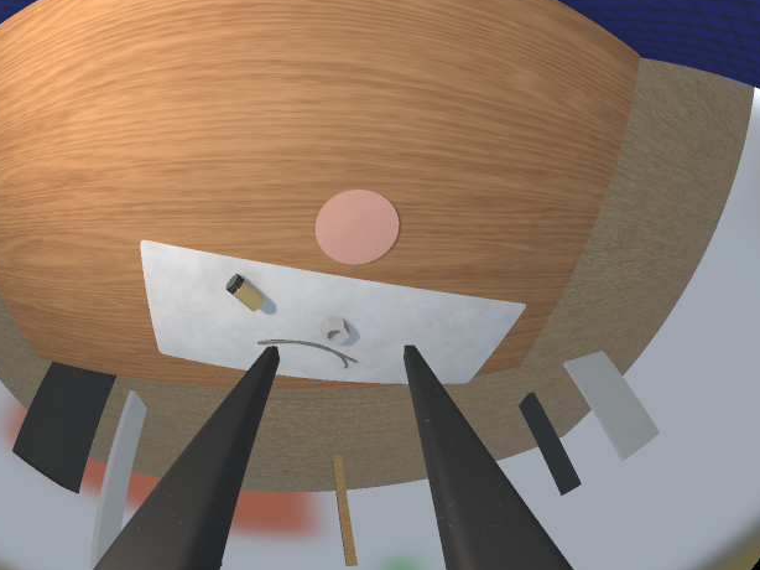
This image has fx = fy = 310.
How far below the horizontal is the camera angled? Approx. 50°
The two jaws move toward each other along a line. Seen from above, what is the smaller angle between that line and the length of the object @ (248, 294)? Approx. 56°
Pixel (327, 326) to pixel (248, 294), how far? Approx. 0.125 metres
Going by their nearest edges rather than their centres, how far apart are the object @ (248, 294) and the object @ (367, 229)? Approx. 0.108 metres
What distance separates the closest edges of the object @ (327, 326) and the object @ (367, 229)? Approx. 0.099 metres
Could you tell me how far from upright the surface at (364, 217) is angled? Approx. 90°
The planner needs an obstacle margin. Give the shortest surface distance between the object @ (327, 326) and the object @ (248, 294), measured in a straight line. Approx. 0.099 metres
